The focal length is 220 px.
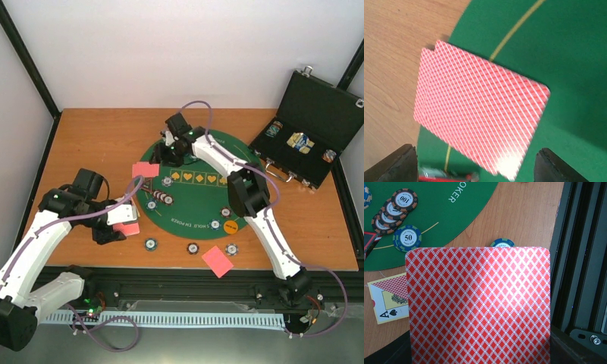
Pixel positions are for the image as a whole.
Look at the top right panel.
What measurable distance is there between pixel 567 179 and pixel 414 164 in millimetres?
59

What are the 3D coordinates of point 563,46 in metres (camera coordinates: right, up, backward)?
(0.038, 0.022, -0.106)

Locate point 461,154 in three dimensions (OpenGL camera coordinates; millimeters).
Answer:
(-18, -46, -156)

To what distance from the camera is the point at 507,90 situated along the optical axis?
4.98 inches

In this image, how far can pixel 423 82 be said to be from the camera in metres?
0.172

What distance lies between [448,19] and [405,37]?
2.11 inches

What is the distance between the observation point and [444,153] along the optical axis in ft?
0.549

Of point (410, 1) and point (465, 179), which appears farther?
point (410, 1)

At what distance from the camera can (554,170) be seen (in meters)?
0.074

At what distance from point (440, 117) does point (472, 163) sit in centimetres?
4.2

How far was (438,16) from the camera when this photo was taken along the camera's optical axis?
155 mm

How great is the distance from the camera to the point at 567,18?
0.102 m

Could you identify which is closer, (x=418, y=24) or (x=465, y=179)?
(x=465, y=179)

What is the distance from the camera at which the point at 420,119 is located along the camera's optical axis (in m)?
0.180

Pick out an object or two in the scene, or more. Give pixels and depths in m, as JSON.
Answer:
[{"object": "single card", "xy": [479, 107], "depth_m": 0.140}]

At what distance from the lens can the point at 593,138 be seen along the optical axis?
0.339ft

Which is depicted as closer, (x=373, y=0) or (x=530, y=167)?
(x=530, y=167)
